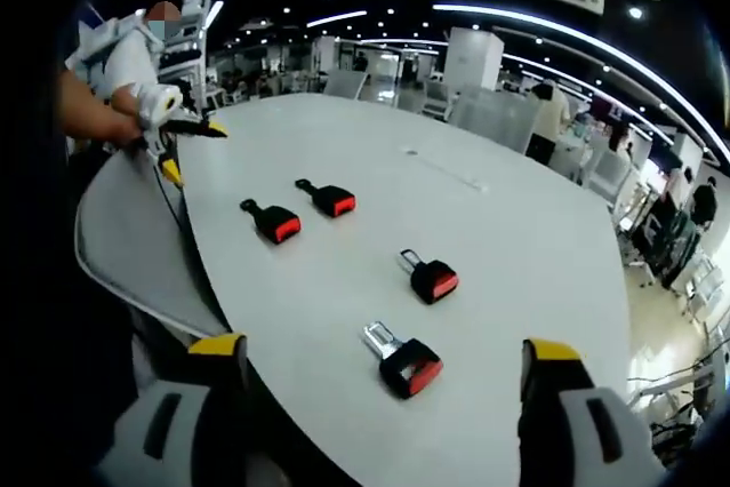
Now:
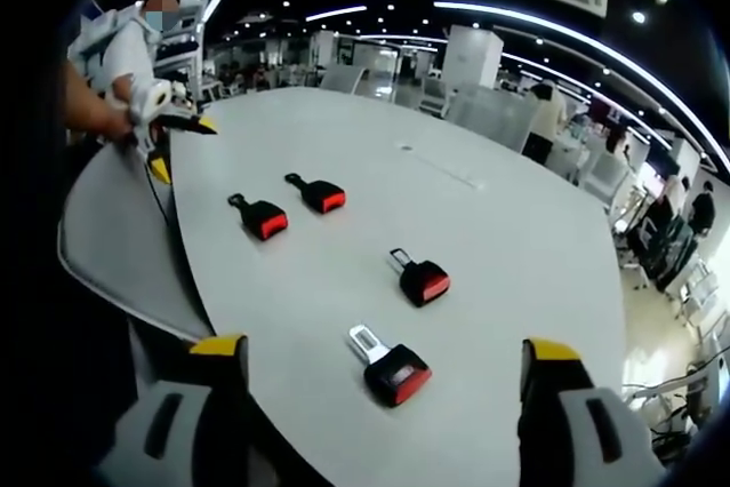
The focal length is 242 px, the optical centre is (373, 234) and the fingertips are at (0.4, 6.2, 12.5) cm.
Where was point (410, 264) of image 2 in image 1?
[420, 264]
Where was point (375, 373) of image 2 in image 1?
[389, 367]
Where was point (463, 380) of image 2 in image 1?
[472, 372]
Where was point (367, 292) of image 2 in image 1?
[378, 292]
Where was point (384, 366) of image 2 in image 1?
[397, 360]
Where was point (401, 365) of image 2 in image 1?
[414, 358]
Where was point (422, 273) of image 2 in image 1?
[431, 272]
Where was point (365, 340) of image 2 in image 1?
[379, 336]
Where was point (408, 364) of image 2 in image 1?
[421, 357]
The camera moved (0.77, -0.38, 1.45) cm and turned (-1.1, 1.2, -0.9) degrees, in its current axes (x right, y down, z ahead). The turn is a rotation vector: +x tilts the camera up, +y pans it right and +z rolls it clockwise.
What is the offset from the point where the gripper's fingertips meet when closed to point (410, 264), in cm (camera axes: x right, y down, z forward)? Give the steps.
In image 1: (420, 264)
Lens distortion: small
With the camera's turn undone = (420, 264) rotated by (1.1, -1.2, 0.9) degrees = (414, 260)
Parallax in x = 414 - 410 = 4 px, too small to triangulate
Depth ≈ 30.2 cm
Right of the camera = (x - centre x) × depth / focal length = (410 - 373) × 30.2 / 242 = 4.6 cm
Down from the camera = (y - centre y) × depth / focal length = (264 - 234) × 30.2 / 242 = 3.7 cm
From the fingertips = (right, down, depth) - fingertips = (4.6, 3.7, 30.2) - (0.4, 6.2, 12.5) = (4.2, -2.5, 17.7) cm
Between the fingers? no
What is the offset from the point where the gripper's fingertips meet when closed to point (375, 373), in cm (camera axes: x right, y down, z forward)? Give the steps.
In image 1: (389, 367)
Lens distortion: too large to triangulate
Depth ≈ 19.0 cm
Right of the camera ≈ 0.2 cm
Down from the camera ≈ 12.3 cm
From the fingertips = (right, down, depth) - fingertips = (0.2, 12.3, 19.0) - (0.4, 6.2, 12.5) = (-0.2, 6.1, 6.5) cm
Between the fingers? no
